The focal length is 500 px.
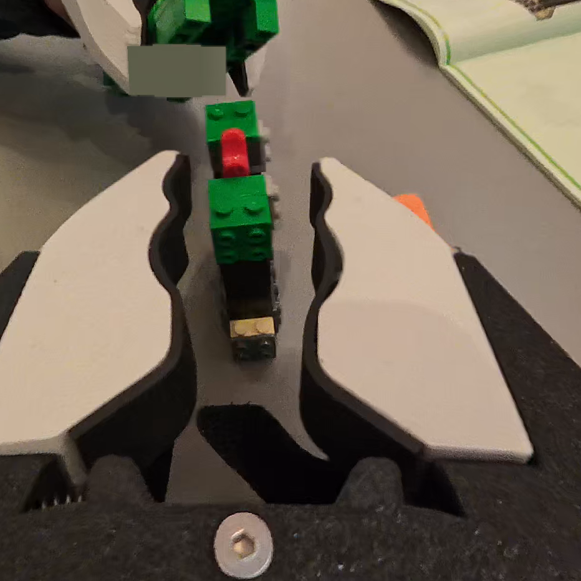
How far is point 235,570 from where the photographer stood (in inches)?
2.26

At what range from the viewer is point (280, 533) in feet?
0.18

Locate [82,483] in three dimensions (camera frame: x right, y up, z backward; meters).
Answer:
(-0.027, -0.024, -0.069)

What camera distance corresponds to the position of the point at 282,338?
0.662 ft

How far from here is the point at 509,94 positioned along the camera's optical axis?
0.901 ft

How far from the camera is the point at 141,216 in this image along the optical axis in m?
0.10

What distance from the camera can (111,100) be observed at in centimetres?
27.5

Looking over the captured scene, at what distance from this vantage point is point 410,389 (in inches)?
2.92

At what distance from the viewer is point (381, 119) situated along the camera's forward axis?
26.8 centimetres

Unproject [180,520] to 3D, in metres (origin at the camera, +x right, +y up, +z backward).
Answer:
(-0.012, -0.023, -0.056)

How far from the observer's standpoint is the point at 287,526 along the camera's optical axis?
56mm
